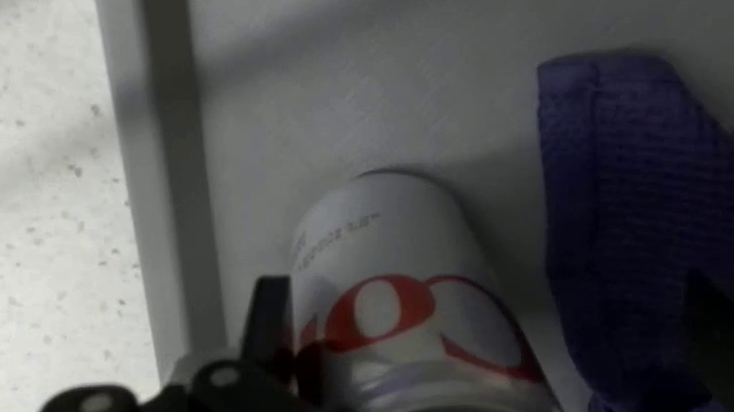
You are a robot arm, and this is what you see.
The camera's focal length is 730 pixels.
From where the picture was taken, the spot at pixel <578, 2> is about 0.206 meters away.
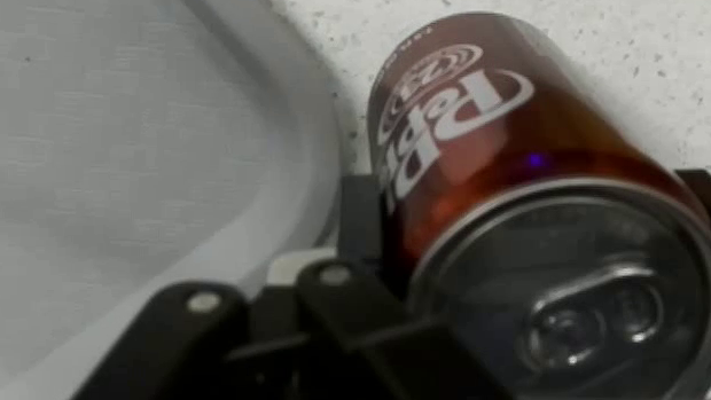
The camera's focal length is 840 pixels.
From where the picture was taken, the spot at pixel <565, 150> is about 0.132 meters away.
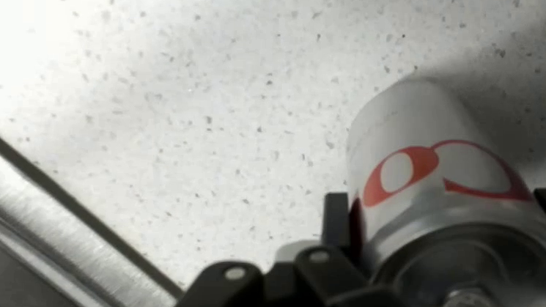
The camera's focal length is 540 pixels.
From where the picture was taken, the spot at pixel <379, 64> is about 0.215 meters away.
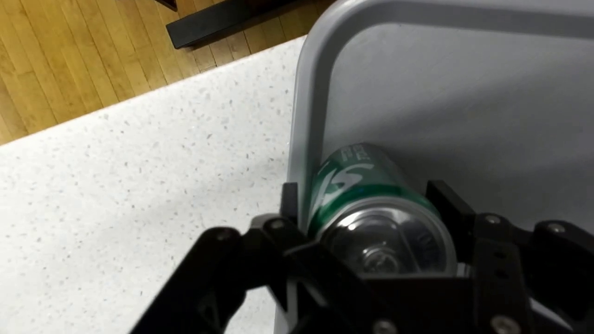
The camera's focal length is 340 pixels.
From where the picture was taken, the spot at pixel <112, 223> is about 0.250 meters away.
